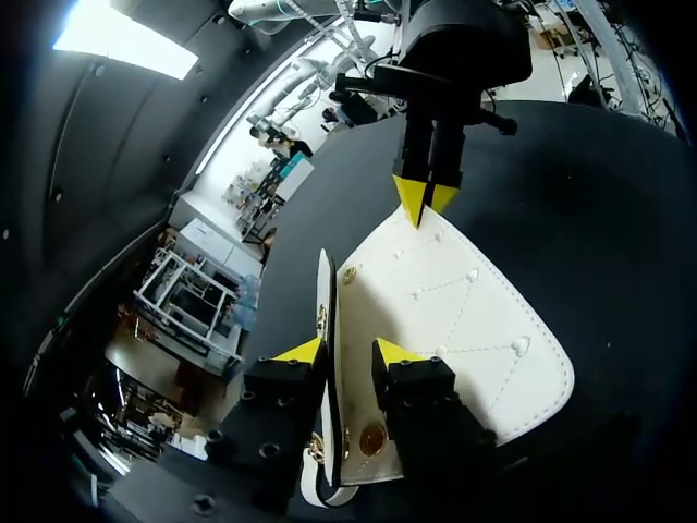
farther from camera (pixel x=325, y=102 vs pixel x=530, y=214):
pixel x=325, y=102
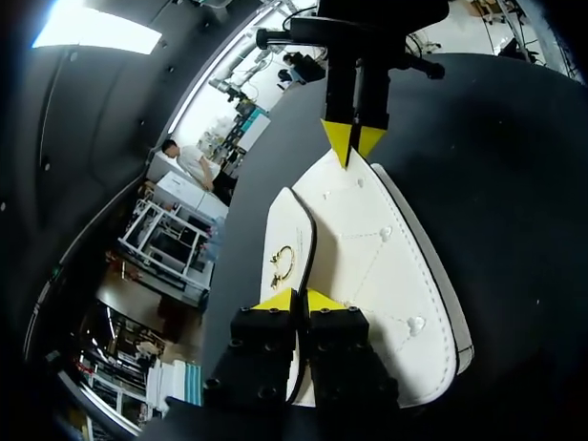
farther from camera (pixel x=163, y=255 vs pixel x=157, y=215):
pixel x=157, y=215
